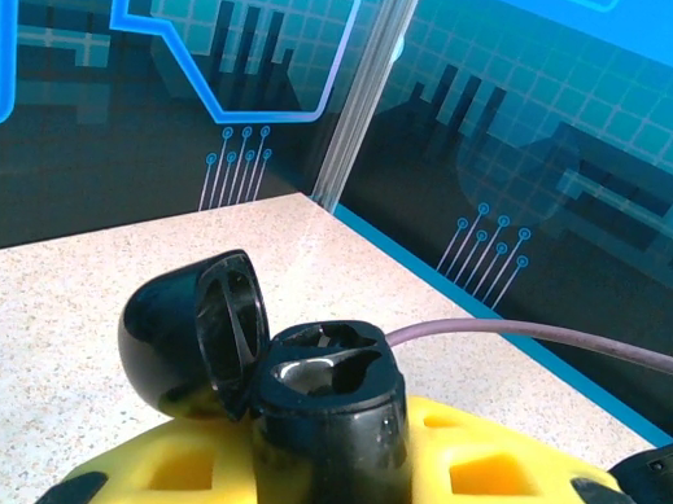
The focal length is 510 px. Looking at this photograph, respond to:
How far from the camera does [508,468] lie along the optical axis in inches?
2.64

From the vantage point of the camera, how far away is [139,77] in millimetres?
552

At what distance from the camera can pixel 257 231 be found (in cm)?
75.5

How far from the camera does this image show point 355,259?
785mm

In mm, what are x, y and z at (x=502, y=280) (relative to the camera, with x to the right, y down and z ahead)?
(261, 44, 798)

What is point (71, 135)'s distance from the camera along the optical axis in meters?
0.53

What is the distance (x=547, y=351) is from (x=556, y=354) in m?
0.01

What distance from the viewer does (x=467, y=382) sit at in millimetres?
625

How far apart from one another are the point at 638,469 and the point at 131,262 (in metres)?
0.54

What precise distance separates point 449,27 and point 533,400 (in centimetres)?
54.8

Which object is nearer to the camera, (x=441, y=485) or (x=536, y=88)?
(x=441, y=485)

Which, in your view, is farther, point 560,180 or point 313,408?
point 560,180

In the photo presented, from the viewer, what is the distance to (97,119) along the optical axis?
0.54 meters

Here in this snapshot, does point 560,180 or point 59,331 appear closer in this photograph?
point 59,331

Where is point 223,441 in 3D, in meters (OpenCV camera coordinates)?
(-0.016, 0.026, 0.071)

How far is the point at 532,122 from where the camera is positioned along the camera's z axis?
2.355 feet

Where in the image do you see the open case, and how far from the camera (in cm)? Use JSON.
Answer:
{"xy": [328, 419], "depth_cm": 6.0}

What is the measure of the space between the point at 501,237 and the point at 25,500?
26.33 inches
